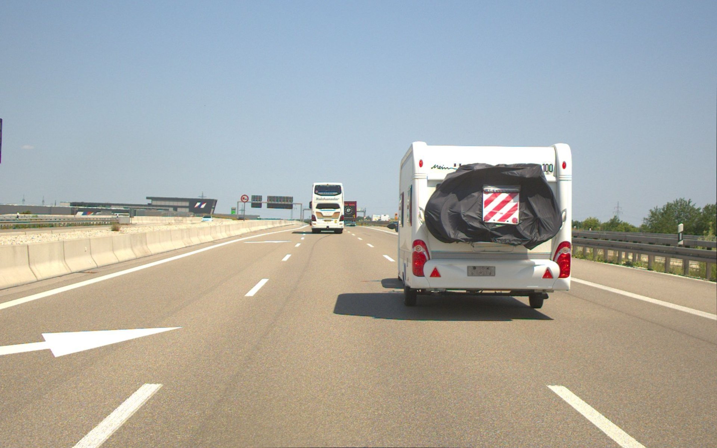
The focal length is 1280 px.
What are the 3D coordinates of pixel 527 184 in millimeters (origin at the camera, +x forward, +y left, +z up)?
(16468, -2210, 442)

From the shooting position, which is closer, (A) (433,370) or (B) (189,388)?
(B) (189,388)

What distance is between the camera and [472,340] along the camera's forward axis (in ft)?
50.1

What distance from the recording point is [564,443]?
8586mm

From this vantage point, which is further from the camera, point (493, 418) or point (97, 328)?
point (97, 328)

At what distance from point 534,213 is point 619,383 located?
4957mm

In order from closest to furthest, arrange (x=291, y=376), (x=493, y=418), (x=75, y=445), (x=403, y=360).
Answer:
(x=75, y=445)
(x=493, y=418)
(x=291, y=376)
(x=403, y=360)

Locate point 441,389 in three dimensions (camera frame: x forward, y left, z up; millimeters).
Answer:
(10995, -730, -1455)

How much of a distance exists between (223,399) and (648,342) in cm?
682

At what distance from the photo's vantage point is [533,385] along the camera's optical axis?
37.2 feet

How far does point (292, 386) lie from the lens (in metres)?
11.1

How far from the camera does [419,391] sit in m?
10.9

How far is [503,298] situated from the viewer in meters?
20.0

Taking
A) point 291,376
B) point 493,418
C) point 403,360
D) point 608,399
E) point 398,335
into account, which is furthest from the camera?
point 398,335

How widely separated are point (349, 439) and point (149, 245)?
34.5 metres

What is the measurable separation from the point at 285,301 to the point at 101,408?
1191 cm

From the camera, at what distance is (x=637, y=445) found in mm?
8411

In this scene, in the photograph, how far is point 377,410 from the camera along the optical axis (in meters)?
9.88

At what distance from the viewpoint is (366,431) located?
8.93m

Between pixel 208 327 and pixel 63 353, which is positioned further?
pixel 208 327

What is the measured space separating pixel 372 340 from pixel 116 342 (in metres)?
2.98

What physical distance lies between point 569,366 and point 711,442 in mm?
4178

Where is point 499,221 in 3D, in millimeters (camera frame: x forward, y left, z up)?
(16334, -1835, -21)
